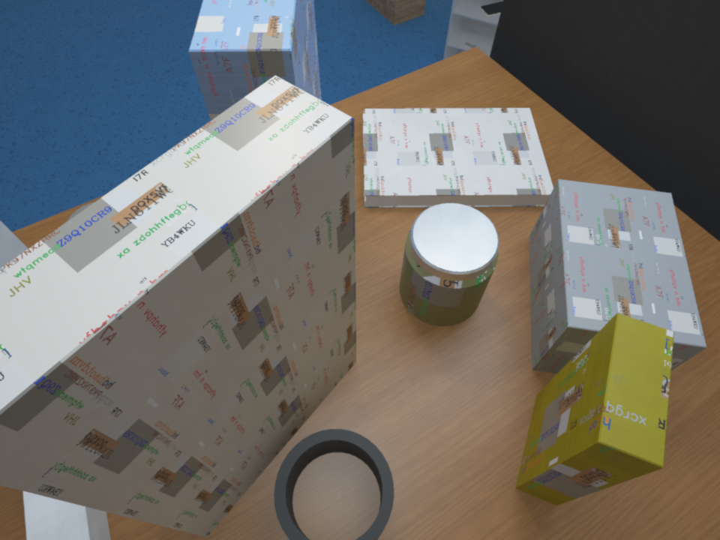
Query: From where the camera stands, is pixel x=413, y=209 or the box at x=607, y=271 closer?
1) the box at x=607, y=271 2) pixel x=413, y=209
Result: 1)
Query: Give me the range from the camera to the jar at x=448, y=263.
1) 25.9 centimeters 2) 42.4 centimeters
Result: 2)
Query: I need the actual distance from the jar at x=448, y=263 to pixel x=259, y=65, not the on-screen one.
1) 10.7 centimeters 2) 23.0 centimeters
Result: 2)
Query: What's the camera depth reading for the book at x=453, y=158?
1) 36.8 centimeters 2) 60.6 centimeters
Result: 2)
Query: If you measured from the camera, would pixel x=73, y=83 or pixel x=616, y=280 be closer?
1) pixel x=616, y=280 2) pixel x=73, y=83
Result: 1)
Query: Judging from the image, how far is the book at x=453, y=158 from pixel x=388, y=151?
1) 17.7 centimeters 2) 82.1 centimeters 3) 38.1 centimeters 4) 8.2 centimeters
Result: 4)
